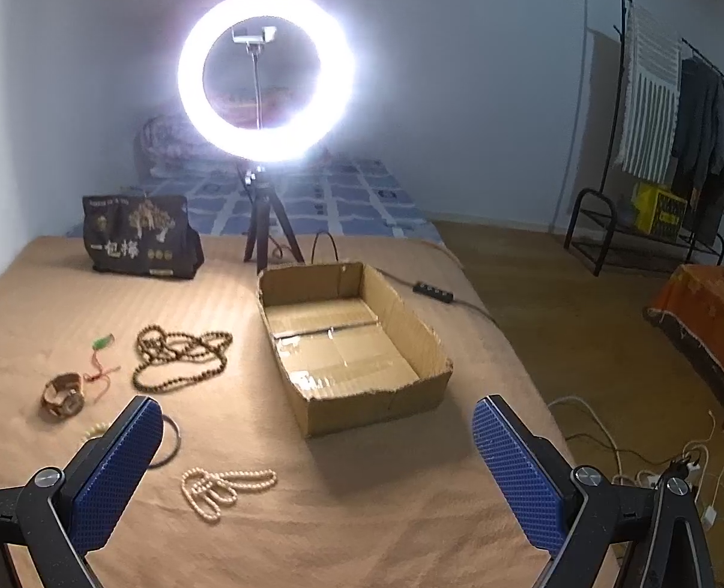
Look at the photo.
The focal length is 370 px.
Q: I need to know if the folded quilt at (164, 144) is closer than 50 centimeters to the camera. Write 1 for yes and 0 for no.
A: 0
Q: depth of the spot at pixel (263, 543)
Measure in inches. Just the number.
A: 9.8
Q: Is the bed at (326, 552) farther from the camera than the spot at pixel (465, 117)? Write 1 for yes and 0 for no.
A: 0
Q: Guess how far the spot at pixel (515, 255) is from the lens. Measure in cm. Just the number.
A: 170.2
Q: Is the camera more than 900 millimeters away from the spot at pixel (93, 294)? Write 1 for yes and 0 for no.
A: 0
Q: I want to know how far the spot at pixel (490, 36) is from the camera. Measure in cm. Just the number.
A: 146.4
